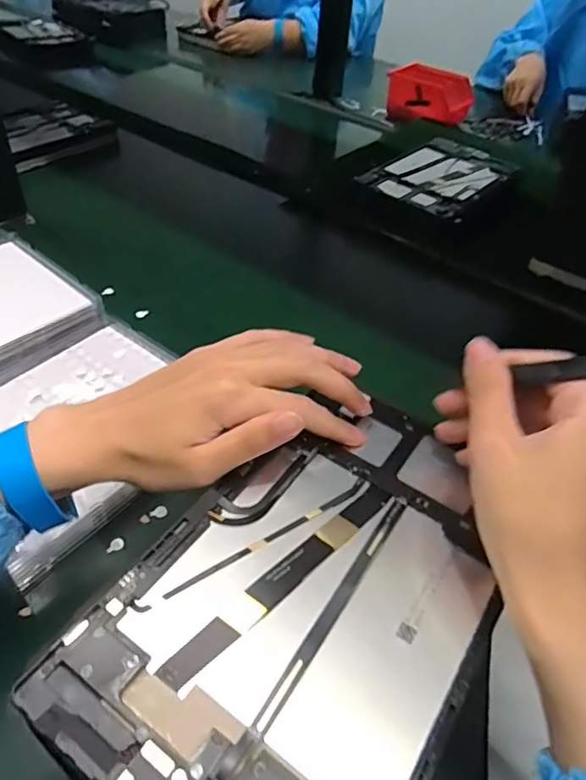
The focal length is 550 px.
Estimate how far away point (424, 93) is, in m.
0.993
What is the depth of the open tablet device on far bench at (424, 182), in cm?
80.3
